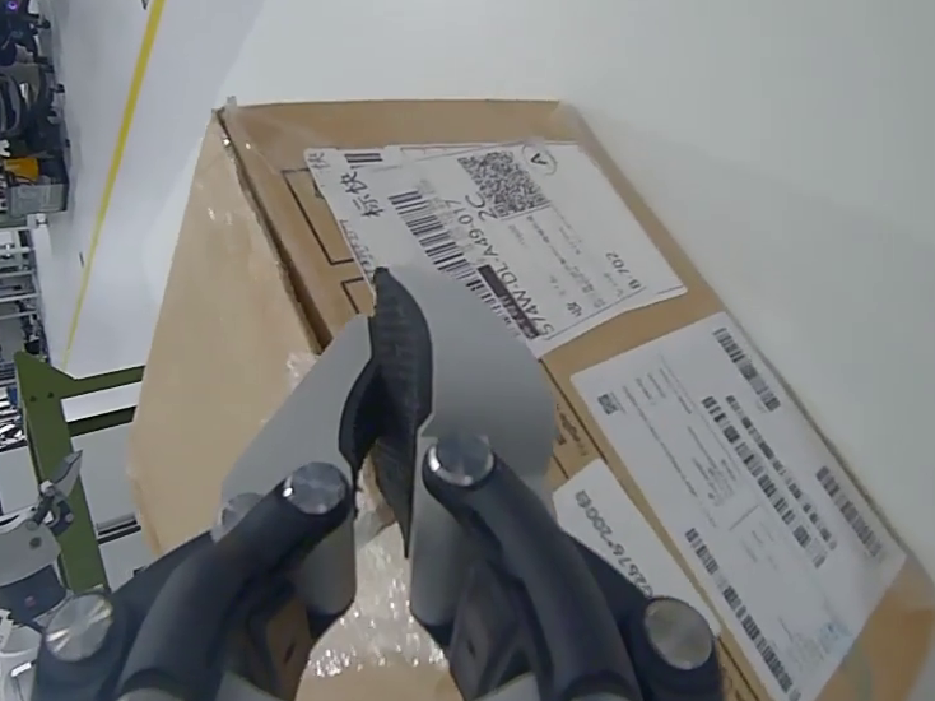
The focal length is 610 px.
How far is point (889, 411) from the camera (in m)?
0.19
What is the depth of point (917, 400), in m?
0.18
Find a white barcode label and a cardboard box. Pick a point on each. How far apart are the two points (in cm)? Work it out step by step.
White barcode label: at (756, 498), depth ≈ 17.9 cm
Cardboard box: at (268, 274), depth ≈ 15.7 cm
Difference in the image plane ≈ 15.7 cm
Depth difference = 17.9 − 15.7 = 2.2 cm
Straight-line distance = √(difference in the image plane² + depth difference²) = √(15.7² + 2.2²) = 15.9 cm
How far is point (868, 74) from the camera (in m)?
0.17
